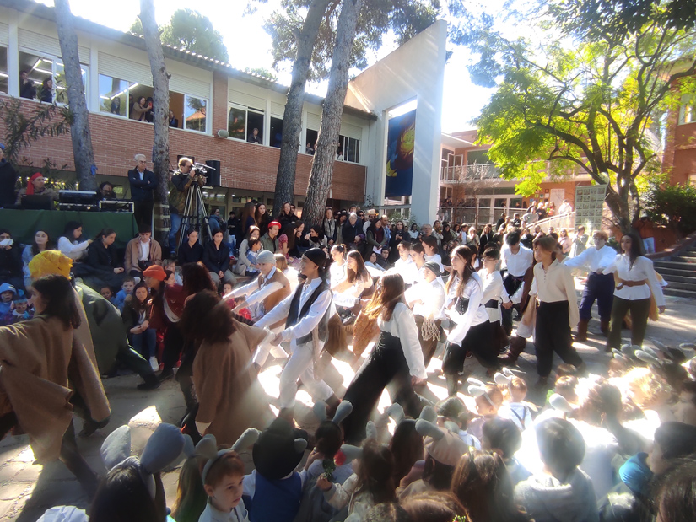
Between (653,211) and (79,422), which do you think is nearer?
(79,422)

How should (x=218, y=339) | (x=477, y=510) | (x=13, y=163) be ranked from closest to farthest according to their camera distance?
(x=477, y=510) → (x=218, y=339) → (x=13, y=163)

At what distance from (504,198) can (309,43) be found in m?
20.0

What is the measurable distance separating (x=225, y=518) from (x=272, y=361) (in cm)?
409

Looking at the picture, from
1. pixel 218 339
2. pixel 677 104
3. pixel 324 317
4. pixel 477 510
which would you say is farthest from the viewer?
pixel 677 104

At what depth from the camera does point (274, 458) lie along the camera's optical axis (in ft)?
7.40

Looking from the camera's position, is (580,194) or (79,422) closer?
(79,422)

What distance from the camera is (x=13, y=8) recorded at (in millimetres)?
11190

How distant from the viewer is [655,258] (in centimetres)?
1442

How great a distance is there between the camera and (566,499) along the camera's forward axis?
205cm

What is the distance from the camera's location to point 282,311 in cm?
434

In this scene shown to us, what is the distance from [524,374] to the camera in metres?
5.78

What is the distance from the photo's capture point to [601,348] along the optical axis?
6835mm

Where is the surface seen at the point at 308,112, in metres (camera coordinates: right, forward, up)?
(-1.63, 18.95, 6.02)

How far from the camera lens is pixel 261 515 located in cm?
225

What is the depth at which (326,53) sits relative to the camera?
17751 mm

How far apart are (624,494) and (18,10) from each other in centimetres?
1495

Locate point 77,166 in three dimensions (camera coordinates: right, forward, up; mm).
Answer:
(-5795, 9847, 2017)

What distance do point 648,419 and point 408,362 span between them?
1622mm

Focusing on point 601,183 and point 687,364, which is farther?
point 601,183

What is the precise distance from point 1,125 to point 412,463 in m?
12.6

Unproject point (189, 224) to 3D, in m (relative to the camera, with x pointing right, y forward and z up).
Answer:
(-3.29, 9.59, 0.75)

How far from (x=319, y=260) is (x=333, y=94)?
31.7 feet
